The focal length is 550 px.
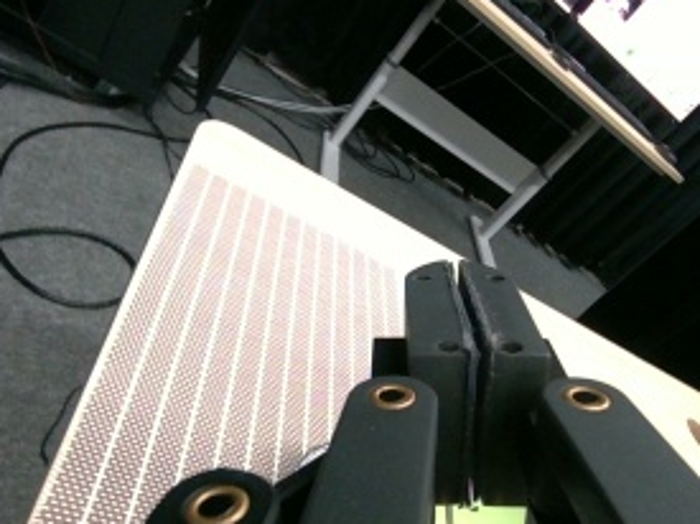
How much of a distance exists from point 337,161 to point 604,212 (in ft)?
4.55

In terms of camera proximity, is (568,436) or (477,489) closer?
(568,436)

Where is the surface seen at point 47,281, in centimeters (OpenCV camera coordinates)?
(-53.5, 3.4, 103.8)

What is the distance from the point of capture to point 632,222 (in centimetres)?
255.7

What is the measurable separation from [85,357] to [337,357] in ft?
2.67

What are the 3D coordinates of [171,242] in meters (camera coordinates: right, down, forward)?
(-0.089, -0.010, 0.290)

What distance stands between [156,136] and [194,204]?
1.30m

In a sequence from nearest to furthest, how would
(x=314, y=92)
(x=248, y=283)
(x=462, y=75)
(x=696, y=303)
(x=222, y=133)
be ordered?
1. (x=248, y=283)
2. (x=222, y=133)
3. (x=696, y=303)
4. (x=462, y=75)
5. (x=314, y=92)

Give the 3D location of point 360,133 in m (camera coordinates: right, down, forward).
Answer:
(0.050, -0.547, 2.367)

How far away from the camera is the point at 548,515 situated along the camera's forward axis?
0.07 meters

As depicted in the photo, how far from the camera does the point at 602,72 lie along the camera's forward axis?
1989 millimetres

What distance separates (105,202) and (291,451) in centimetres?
113.9

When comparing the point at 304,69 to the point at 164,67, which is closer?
the point at 164,67

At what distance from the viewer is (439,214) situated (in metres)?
2.26

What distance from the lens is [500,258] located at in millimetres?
2337

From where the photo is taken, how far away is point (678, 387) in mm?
579

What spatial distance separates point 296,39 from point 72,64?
0.98 meters

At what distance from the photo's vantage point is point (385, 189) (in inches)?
84.08

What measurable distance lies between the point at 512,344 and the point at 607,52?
6.786 feet

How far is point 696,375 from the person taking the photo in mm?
1687

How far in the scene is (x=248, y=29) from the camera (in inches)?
53.20

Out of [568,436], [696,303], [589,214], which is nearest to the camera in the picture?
[568,436]

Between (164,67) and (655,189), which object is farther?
(655,189)
